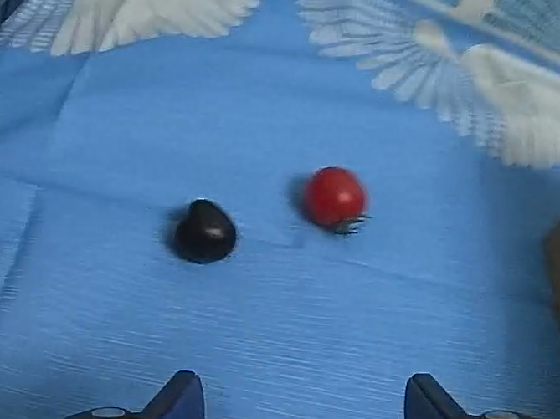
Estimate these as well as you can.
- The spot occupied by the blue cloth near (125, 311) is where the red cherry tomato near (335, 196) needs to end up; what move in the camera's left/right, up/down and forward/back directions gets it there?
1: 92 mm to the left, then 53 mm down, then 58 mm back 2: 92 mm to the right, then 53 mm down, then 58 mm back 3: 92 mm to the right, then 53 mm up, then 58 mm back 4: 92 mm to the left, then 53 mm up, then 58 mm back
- 1
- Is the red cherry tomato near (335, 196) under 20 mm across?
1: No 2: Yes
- 1
